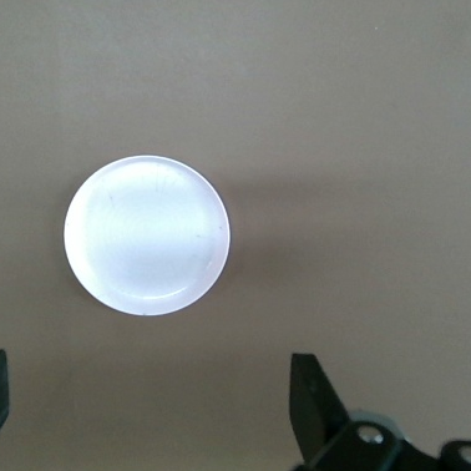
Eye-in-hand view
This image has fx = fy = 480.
<question>Not the length, the width: how wide is the small white plate located at (146, 224) in centimeters? A rough figure will do.</question>
<answer>18</answer>
<question>i need the depth for the small white plate located at (146, 224)
(in centimeters) A rough figure will do.</question>
<answer>55</answer>
